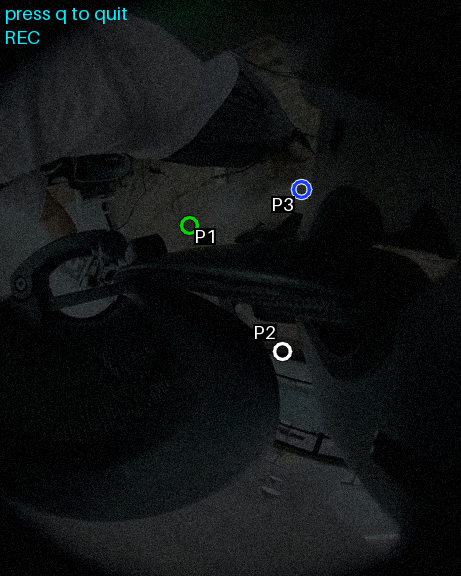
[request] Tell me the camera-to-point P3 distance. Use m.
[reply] 0.83 m
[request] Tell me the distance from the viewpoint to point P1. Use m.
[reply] 1.66 m
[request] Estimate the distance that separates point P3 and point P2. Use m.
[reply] 2.02 m
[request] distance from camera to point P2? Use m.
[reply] 1.87 m
